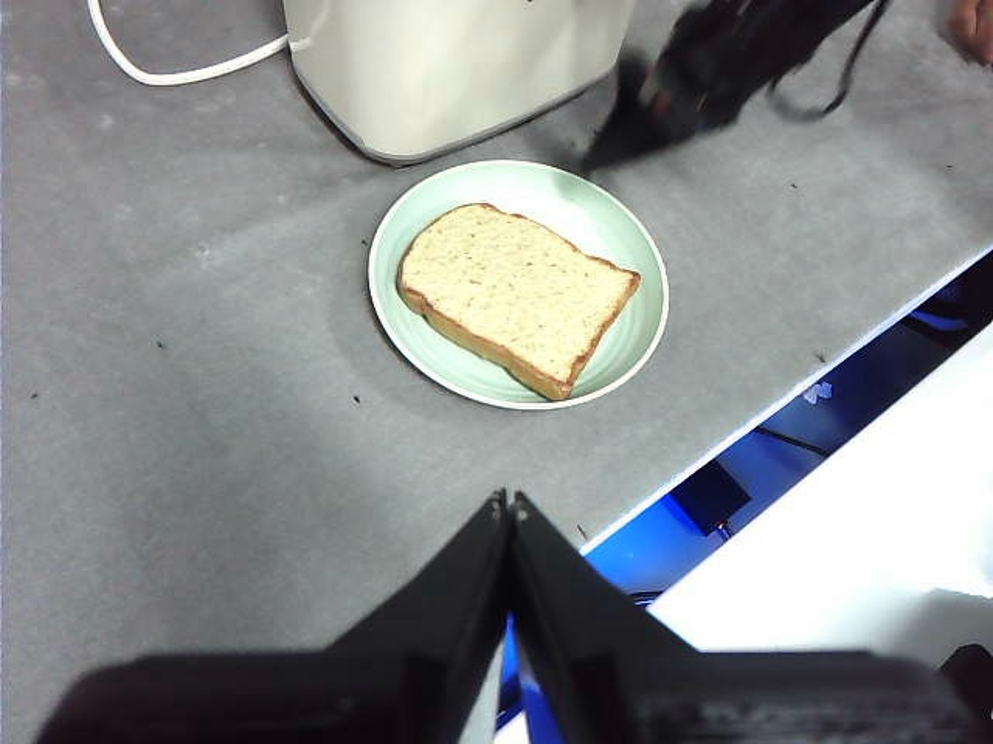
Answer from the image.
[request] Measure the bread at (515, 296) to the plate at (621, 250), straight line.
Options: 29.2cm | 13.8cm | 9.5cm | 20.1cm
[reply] 9.5cm
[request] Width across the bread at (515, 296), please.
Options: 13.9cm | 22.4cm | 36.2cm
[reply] 13.9cm
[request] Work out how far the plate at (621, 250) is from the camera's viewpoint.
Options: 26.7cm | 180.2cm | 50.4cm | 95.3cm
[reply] 50.4cm
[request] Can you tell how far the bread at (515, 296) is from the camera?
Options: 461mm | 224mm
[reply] 461mm
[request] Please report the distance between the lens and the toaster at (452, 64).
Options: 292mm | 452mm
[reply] 452mm
